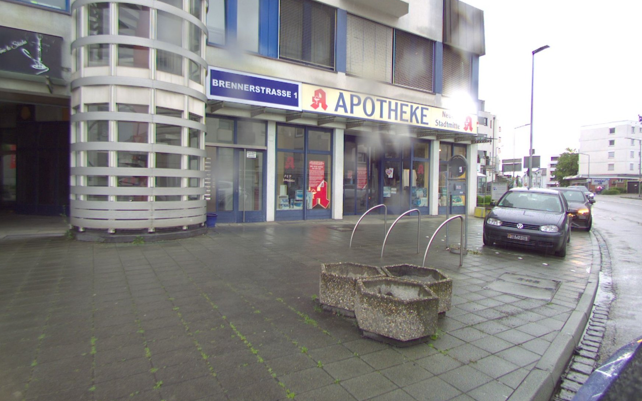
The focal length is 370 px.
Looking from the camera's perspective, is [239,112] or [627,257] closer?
[627,257]

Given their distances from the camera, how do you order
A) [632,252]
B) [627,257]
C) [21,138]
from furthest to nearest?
[21,138] > [632,252] > [627,257]

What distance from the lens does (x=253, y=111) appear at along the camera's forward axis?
1056 centimetres

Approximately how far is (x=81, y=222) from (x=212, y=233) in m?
2.72

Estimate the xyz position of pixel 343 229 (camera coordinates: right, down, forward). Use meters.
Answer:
(0.62, 0.77, 10.16)

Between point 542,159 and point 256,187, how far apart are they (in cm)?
1492

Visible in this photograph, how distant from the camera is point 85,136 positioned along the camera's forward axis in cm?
845

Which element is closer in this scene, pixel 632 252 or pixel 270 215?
pixel 632 252

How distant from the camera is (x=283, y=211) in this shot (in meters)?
11.6

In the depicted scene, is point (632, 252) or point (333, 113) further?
point (333, 113)

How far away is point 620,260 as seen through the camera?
781 centimetres

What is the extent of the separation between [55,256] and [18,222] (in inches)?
237

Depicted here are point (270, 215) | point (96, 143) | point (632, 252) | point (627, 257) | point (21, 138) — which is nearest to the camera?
point (96, 143)

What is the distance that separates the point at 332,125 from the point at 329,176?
172cm

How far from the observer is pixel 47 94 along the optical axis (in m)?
8.29

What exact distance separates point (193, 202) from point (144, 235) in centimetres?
126

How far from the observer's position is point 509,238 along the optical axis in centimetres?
826

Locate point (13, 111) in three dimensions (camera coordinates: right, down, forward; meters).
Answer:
(-11.57, -3.24, 13.45)

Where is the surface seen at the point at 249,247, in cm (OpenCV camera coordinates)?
(-140, 89, 721)

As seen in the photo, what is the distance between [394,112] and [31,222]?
12.0m

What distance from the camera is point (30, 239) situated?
7260 millimetres

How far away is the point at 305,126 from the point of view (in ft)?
39.1

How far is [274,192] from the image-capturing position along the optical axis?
13.9 metres
